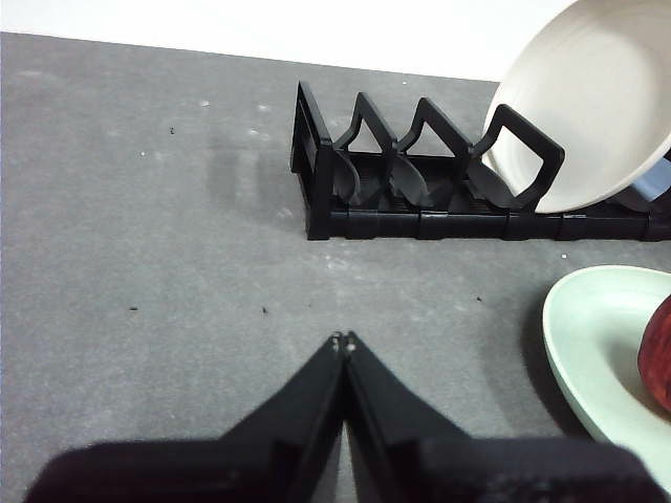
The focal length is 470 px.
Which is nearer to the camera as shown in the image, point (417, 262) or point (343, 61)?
point (417, 262)

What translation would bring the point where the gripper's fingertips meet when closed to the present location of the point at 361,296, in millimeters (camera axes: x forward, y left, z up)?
(175, -12, -2)

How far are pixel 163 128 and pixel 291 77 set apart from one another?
0.241m

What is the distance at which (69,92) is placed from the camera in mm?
483

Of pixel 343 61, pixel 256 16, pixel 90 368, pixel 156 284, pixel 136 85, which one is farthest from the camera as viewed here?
pixel 343 61

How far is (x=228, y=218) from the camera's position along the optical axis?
35.2 cm

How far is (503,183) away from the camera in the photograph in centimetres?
40.9

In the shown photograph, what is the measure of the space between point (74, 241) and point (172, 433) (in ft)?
0.518

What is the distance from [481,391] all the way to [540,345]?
62 mm

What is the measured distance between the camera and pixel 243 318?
0.905 feet

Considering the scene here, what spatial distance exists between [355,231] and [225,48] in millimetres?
455

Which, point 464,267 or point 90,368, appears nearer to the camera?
point 90,368

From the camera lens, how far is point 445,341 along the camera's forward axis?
0.288m

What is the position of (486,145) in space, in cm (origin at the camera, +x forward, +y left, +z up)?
(44.8, -13.5, 10.1)

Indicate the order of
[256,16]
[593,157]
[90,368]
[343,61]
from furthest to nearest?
[343,61] → [256,16] → [593,157] → [90,368]

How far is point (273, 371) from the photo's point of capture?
25.0 cm

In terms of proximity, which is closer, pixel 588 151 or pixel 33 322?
pixel 33 322

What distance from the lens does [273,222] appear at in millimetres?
358

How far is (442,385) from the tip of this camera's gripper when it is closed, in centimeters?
14.6

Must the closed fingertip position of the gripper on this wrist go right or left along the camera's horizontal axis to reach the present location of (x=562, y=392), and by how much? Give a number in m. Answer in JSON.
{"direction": "right", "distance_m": 0.124}

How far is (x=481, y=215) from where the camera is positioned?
37.8 centimetres

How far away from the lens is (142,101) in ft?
1.625

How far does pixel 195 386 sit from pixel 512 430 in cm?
16.1

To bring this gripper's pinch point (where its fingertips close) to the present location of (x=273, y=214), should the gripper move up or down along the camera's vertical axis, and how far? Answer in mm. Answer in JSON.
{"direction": "up", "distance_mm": 56}

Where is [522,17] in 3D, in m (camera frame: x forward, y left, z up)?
(0.730, -0.273, 0.359)

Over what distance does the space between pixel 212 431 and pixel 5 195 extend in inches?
9.52

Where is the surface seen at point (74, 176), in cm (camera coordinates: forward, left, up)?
(36.4, 20.4, 5.8)
